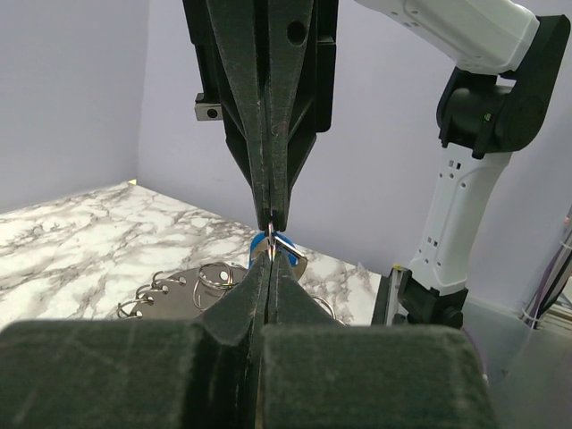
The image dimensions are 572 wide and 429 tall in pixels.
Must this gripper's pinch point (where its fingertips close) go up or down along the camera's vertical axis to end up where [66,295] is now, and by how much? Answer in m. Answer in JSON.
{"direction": "down", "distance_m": 0.092}

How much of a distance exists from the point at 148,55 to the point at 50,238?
51.8 centimetres

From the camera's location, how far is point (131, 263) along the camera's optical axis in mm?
614

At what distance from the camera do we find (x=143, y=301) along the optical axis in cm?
52.5

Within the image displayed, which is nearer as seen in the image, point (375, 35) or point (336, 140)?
point (375, 35)

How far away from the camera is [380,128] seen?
0.757 metres

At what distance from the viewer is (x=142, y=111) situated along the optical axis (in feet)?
3.051

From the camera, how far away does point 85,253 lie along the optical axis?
1.992 feet

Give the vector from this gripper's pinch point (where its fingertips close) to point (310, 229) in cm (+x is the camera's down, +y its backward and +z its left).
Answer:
(0.7, -72.7, -6.2)

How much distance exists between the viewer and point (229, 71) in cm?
14.4

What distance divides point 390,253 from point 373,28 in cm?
49.1

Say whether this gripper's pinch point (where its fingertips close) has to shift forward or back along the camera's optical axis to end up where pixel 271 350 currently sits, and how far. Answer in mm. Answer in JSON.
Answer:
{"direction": "back", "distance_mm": 116}

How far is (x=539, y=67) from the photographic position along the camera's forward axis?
32.6 cm

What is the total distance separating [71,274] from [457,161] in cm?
57.5

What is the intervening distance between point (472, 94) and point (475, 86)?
1.1 cm

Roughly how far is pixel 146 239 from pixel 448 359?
0.733m

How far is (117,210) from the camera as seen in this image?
78.7cm

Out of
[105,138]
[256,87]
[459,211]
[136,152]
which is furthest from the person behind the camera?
[136,152]

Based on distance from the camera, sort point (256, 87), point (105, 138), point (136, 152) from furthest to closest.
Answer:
point (136, 152) > point (105, 138) > point (256, 87)

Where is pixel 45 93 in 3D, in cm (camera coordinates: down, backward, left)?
(-24.3, -67.1, 47.2)

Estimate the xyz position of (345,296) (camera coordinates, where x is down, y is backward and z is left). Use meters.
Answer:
(0.150, -0.676, -0.110)

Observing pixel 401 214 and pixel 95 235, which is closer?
pixel 95 235

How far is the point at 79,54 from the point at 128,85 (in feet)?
0.497

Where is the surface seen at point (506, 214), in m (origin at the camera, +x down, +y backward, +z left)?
(-0.010, -0.720, -0.452)

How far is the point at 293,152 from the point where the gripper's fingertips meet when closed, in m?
0.064

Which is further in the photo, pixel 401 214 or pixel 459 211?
pixel 401 214

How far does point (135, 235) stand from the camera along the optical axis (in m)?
0.701
